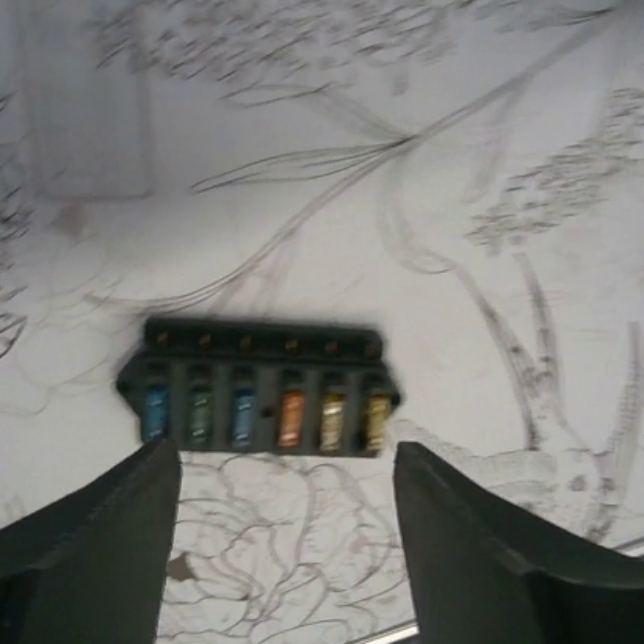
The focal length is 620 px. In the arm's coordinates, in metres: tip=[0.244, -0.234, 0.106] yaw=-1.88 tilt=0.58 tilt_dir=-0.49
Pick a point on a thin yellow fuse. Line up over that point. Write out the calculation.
Thin yellow fuse: pixel (376, 411)
Where the gripper would land: (251, 368)
Error right in the picture: about 0.044 m
Error up in the picture: about -0.015 m
Picture right, in the arm's axes = (cos(yaw), sin(yaw)) = (cos(-1.88), sin(-1.88)) = (-0.304, -0.953)
Picture up, in the arm's axes = (-sin(yaw), cos(yaw)) = (0.953, -0.304)
Move = error right * picture right + error up * picture up = 0.044 * (-0.304, -0.953) + (-0.015) * (0.953, -0.304) = (-0.028, -0.037) m
Target = tip + move = (0.244, -0.234) + (-0.028, -0.037) = (0.216, -0.271) m
Distance to move = sqrt((-0.028)^2 + (-0.037)^2) = 0.046 m
Lined up before moving (within 0.02 m)? 0.046 >= 0.02, so no
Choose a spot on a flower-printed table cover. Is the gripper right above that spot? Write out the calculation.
Flower-printed table cover: pixel (470, 179)
Where the gripper would land: (251, 368)
Error right in the picture: about 0.086 m
Error up in the picture: about 0.064 m
Picture right, in the arm's axes = (cos(yaw), sin(yaw)) = (cos(-1.88), sin(-1.88)) = (-0.304, -0.953)
Picture up, in the arm's axes = (-sin(yaw), cos(yaw)) = (0.953, -0.304)
Move = error right * picture right + error up * picture up = 0.086 * (-0.304, -0.953) + 0.064 * (0.953, -0.304) = (0.035, -0.101) m
Target = tip + move = (0.244, -0.234) + (0.035, -0.101) = (0.279, -0.335) m
Distance to move = sqrt(0.035^2 + (-0.101)^2) = 0.107 m
Lined up (within 0.02 m)? 0.107 >= 0.02, so no
